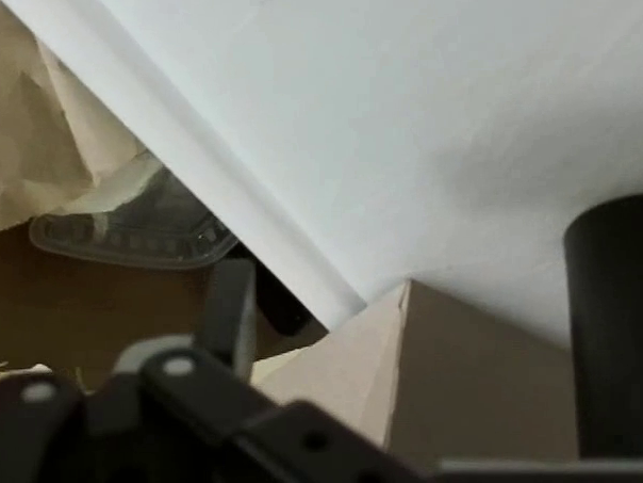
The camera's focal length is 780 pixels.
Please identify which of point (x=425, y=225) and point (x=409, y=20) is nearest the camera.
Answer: That would be point (x=409, y=20).
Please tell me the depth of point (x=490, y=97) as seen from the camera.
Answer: 0.174 metres or so.
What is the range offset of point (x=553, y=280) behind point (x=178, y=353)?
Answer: The gap is 0.109 metres.
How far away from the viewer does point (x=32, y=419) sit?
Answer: I'd say 0.102 metres.
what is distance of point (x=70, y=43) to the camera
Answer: The depth is 0.180 metres.
